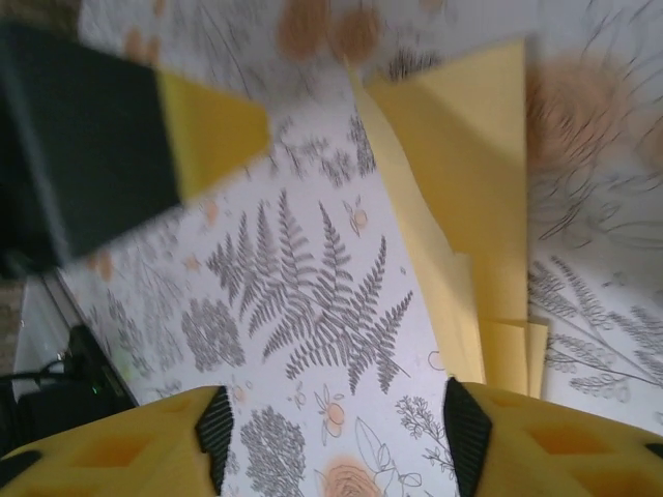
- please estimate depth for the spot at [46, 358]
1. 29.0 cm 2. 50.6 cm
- 2
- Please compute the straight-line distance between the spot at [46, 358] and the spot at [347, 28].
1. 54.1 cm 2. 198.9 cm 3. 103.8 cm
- 1
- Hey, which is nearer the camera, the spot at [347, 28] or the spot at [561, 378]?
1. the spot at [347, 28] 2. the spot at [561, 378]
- 2
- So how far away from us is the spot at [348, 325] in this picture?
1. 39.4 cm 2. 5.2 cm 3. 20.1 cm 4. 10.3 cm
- 3
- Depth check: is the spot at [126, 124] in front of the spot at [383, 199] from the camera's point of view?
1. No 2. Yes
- 2
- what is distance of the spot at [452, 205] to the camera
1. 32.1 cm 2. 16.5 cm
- 2
